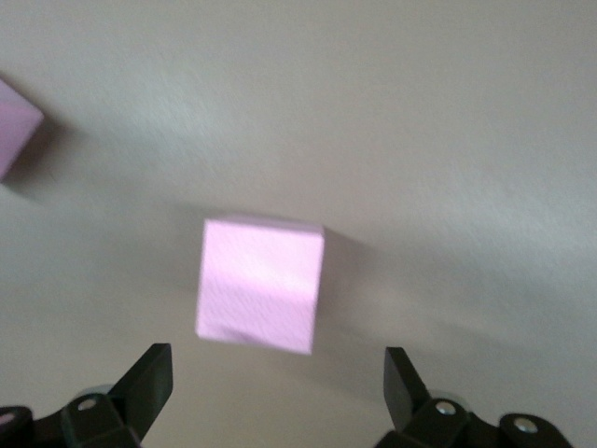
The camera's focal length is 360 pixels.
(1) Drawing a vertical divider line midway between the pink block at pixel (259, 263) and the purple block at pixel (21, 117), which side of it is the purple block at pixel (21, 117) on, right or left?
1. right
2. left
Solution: 2
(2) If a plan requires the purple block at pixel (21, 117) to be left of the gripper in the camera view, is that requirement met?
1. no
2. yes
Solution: 2
